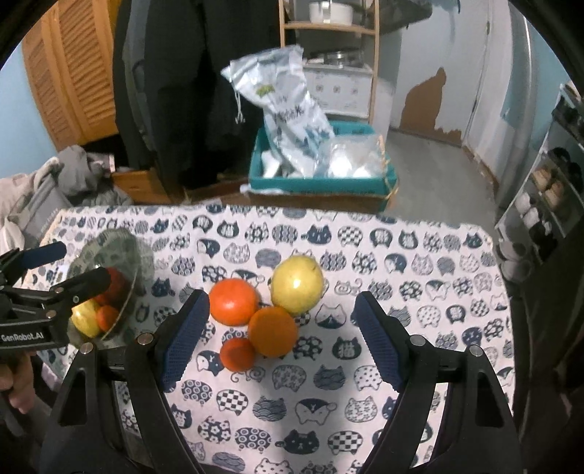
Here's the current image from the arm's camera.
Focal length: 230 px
The spot at pixel (456, 145) is how far from the spot at pixel (413, 94) in centimeters? Roughly is fine.
=> 57 cm
Which has the lower depth value, the spot at pixel (456, 145) or the spot at pixel (112, 194)?
=> The spot at pixel (112, 194)
what's the real distance the spot at pixel (199, 210) to the spot at pixel (298, 387)
(Unit: centimeters) Roughly is fine.
=> 33 cm
Measure how far the spot at pixel (360, 112) and the spot at pixel (229, 307) are from each other. (Unit: centimeters) Roughly is fine.
=> 67 cm
Camera distance of the spot at pixel (298, 387) in centimeters? Roughly is fine.
=> 23 cm
